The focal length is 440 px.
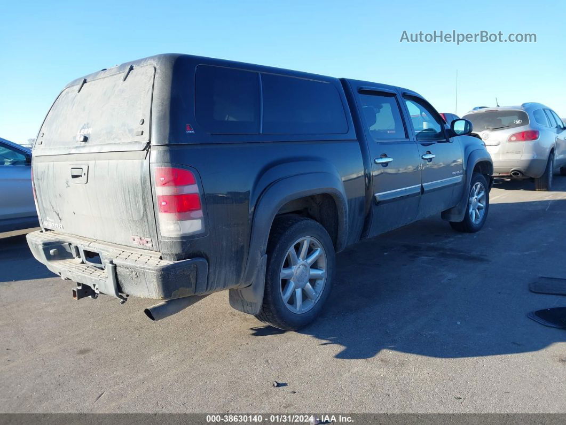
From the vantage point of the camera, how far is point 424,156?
5.11m

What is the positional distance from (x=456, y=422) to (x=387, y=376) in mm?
554

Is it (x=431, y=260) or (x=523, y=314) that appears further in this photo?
(x=431, y=260)

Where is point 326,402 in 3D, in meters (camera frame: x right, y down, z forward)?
(0.26, 1.14, 2.64)

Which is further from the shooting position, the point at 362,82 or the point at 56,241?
the point at 362,82

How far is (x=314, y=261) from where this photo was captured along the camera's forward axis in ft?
12.3

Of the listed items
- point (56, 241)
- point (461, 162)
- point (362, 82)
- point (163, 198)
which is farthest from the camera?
point (461, 162)

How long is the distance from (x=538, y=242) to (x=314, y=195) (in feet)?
12.6

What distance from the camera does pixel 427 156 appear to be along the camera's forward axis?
203 inches

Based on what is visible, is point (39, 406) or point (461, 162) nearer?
point (39, 406)

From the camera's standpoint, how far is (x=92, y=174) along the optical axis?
312 cm

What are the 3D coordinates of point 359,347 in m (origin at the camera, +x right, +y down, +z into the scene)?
(0.57, 1.01, 3.30)

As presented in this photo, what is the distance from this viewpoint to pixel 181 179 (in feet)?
8.76

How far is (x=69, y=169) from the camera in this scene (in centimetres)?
332

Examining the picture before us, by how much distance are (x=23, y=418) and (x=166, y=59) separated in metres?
2.35

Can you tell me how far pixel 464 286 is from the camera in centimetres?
442

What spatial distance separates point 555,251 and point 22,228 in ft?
24.2

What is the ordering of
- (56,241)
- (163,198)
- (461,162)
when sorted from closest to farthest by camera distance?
(163,198)
(56,241)
(461,162)

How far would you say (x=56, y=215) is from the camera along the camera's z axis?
3.59 metres

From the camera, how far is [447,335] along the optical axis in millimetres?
3418

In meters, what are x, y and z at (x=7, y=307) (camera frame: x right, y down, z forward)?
(-2.71, 0.93, 4.31)

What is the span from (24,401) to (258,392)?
4.82ft

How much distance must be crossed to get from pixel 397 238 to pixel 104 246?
4510mm
